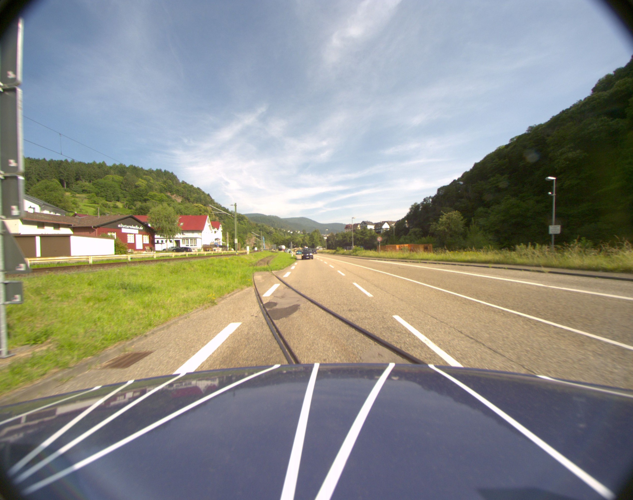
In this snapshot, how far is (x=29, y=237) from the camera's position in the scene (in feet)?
74.6

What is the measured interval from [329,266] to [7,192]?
1935 centimetres

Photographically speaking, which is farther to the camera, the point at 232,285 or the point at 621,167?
the point at 621,167

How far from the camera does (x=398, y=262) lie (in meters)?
21.4

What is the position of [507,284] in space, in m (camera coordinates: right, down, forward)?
(7.05, 1.20, 8.28)

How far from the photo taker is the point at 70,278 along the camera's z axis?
7319 mm

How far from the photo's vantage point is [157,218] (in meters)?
47.9

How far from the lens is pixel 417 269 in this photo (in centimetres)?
1461

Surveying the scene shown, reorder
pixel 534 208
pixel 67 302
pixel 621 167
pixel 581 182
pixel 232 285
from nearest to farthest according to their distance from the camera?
pixel 67 302
pixel 232 285
pixel 621 167
pixel 581 182
pixel 534 208

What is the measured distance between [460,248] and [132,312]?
44497mm

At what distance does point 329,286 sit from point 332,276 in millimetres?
3927

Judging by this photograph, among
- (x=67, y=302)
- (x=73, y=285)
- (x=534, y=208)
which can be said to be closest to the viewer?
(x=67, y=302)

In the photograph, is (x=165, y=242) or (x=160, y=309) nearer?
(x=160, y=309)

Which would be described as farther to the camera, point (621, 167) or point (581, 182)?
point (581, 182)

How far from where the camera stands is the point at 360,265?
20879 millimetres

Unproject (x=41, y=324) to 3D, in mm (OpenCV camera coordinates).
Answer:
(-5507, 1423, 4427)

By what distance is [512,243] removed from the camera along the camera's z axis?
7584cm

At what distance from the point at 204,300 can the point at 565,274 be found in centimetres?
1434

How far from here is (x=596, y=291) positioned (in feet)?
21.7

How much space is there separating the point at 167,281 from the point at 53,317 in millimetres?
4659

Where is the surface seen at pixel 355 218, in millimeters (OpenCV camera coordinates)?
(8222, -7430, 48885)

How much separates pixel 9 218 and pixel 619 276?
16601 mm

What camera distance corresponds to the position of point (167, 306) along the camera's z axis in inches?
242
